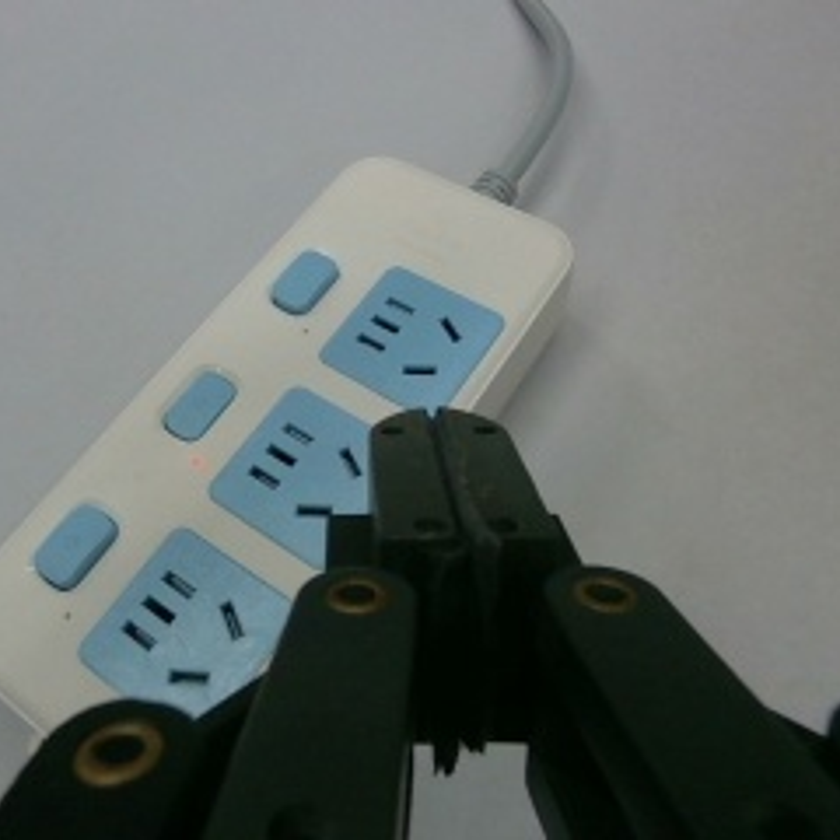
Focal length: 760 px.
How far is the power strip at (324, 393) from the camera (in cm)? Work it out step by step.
True size: about 16.7 cm
Endpoints: (25, 719), (499, 204)
Size in pixels = sqrt((499 - 25)^2 + (719 - 204)^2) = 700 px
Distance from the camera = focal length * true size / size in pixels = 760 * 16.7 / 700 = 18.1 cm
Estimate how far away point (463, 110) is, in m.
0.268
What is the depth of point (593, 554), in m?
0.188
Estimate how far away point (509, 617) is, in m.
0.079
